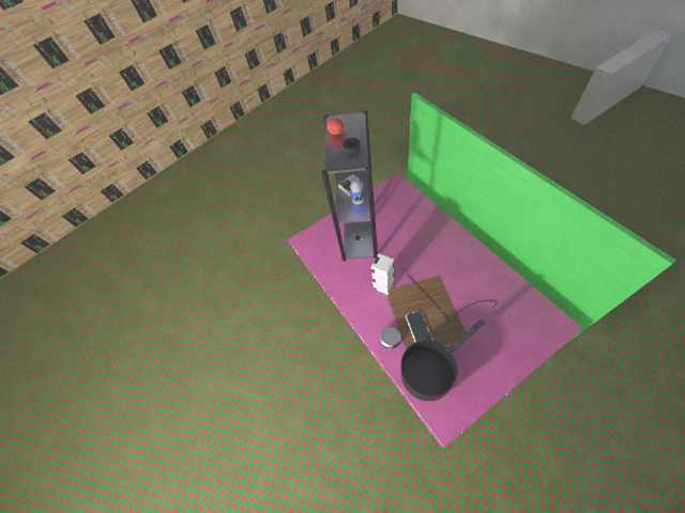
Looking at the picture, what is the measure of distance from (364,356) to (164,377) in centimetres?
133.0

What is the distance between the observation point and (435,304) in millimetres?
1485

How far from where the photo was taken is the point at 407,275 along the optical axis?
1575 mm

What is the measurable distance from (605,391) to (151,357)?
2.812 metres

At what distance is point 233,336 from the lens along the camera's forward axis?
238.6 cm

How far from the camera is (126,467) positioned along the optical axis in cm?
202.7

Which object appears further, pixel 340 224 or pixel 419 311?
pixel 340 224

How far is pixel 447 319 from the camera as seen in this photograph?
144.2cm

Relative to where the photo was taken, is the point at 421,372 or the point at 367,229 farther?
the point at 367,229

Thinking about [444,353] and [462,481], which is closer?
[444,353]

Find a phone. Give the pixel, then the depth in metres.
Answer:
(419, 326), 1.436 metres

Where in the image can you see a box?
[383,274]

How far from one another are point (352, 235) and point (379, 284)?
33.7 centimetres

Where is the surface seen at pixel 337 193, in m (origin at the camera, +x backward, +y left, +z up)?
(-1.504, 0.021, 0.272)

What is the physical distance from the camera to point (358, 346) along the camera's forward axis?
2.240m

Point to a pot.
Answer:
(431,367)

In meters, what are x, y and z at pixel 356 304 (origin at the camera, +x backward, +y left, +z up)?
(-1.534, -0.064, -0.211)

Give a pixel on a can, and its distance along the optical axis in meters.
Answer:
(390,337), 1.400 meters

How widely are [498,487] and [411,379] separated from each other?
979 mm

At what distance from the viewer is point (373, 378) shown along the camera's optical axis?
6.962 ft

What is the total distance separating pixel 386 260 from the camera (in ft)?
4.592
